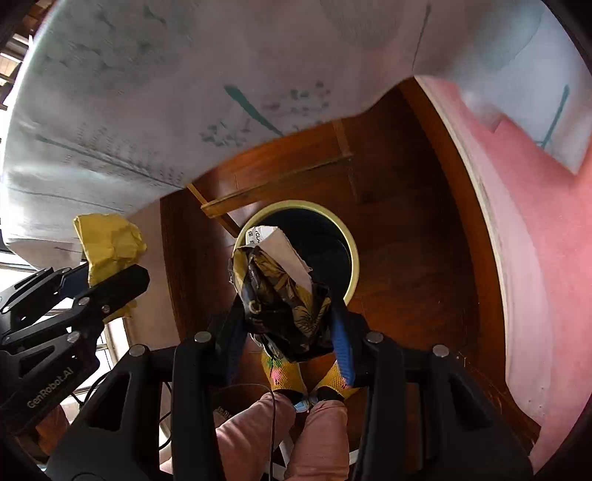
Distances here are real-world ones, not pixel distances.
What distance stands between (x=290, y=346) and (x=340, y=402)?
0.534 metres

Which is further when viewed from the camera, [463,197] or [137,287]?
[463,197]

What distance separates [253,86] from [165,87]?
40 mm

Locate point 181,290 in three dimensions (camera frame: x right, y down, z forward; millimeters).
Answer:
(-400, 215, 751)

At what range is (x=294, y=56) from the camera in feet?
0.247

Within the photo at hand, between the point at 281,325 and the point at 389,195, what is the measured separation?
0.589 metres

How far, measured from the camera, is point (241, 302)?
10.5 centimetres

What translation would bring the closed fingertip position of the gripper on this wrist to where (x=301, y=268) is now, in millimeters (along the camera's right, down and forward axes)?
(5, -18, -15)

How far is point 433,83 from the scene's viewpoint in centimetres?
27.0

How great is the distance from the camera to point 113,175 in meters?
0.116

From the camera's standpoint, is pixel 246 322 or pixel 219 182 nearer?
pixel 246 322

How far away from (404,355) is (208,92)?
13.6 cm

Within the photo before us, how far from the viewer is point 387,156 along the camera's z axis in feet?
2.002

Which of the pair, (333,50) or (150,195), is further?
(150,195)

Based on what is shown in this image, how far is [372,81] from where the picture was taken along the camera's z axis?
0.322 feet

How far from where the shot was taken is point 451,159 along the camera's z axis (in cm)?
36.4

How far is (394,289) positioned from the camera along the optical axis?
0.567 meters

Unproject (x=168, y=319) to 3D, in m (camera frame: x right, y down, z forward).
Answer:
(-0.407, 0.295, 0.642)

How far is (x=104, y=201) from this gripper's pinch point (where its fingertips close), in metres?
0.174

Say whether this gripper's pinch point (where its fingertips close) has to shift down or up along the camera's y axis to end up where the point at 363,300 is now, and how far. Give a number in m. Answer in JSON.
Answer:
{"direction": "down", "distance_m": 0.155}

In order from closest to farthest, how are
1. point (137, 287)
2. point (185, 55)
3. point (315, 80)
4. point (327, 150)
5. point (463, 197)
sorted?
point (185, 55), point (315, 80), point (137, 287), point (463, 197), point (327, 150)

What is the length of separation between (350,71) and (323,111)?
0.111 feet

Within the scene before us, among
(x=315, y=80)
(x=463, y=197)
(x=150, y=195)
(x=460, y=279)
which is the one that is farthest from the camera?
(x=460, y=279)

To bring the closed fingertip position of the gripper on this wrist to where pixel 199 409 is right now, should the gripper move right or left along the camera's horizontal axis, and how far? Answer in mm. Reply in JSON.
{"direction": "left", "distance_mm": 27}

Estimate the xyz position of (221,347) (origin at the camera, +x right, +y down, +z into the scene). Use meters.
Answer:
(-0.028, 0.046, 0.079)

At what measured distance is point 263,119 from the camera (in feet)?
0.382

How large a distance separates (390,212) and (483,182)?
0.337 metres
